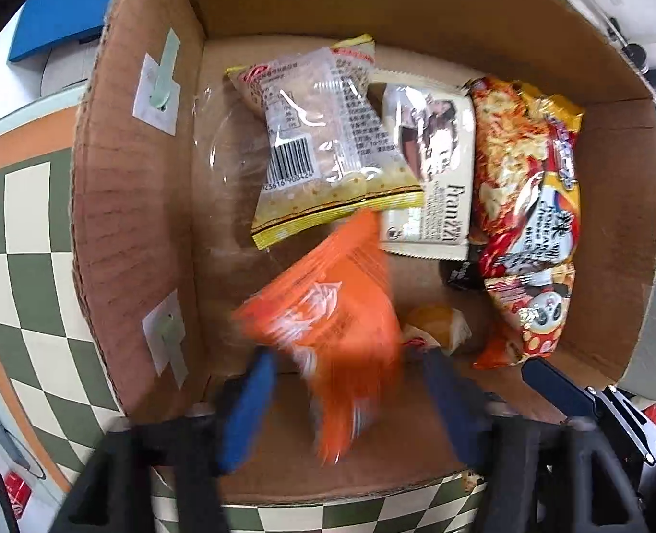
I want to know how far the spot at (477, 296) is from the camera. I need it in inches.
Roughly 8.2 inches.
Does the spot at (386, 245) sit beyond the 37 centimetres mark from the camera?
No.
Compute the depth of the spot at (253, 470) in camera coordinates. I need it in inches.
Roughly 4.5 inches.
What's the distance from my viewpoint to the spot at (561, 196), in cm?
Roughly 15.2 centimetres.
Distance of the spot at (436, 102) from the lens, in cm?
Roughly 14.2 centimetres.
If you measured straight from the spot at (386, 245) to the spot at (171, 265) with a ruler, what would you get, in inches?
Roughly 4.6 inches.
